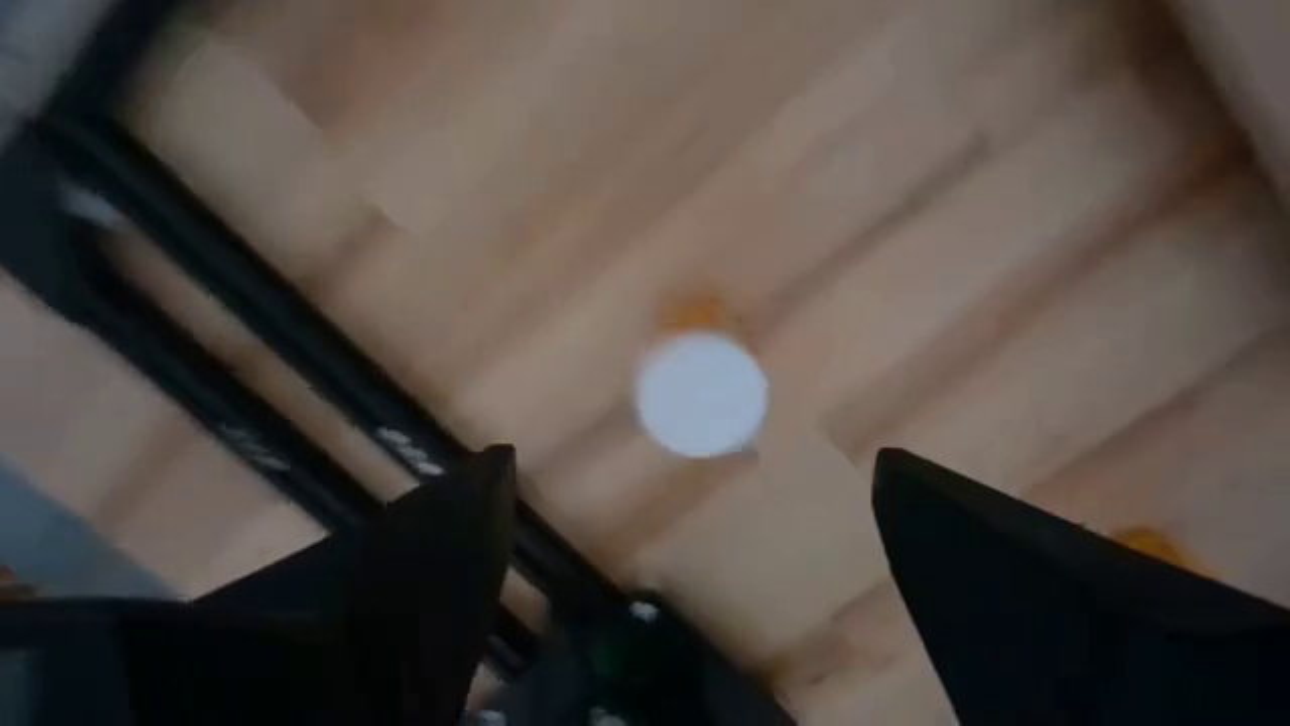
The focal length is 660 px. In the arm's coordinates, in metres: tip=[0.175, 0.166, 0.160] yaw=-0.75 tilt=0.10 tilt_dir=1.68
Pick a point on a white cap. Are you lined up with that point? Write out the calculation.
White cap: pixel (700, 382)
Spot straight below the gripper: (707, 334)
Offset right in the picture ≈ -0.001 m
Offset up in the picture ≈ -0.016 m
Picture right, in the arm's axes = (cos(yaw), sin(yaw)) = (cos(-0.75), sin(-0.75)) = (0.732, -0.682)
Picture up, in the arm's axes = (-sin(yaw), cos(yaw)) = (0.682, 0.732)
Move = offset right × picture right + offset up × picture up = -0.001 × (0.732, -0.682) + (-0.016) × (0.682, 0.732) = (-0.012, -0.011) m
New position = tip + move = (0.175, 0.166) + (-0.012, -0.011) = (0.163, 0.155) m
Distance to move = √((-0.012)² + (-0.011)²) = 0.016 m
Lined up (within 0.02 m)? 0.016 < 0.02, so yes
